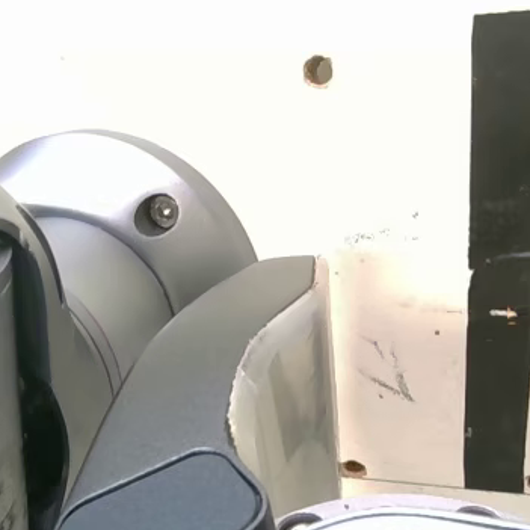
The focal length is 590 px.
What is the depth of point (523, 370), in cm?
18.4
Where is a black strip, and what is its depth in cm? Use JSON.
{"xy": [508, 243], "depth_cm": 16.8}
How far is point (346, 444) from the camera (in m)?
0.21
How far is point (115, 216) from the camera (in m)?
0.17
